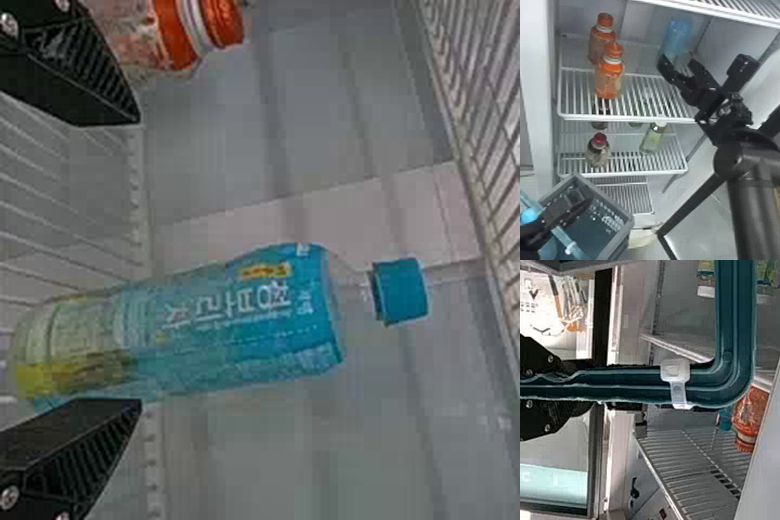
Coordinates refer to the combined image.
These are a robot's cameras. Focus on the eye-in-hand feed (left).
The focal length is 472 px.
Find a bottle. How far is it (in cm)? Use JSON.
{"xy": [243, 324], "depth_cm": 21.4}
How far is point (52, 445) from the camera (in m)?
0.118
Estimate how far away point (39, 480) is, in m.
0.108
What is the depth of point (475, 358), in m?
0.357
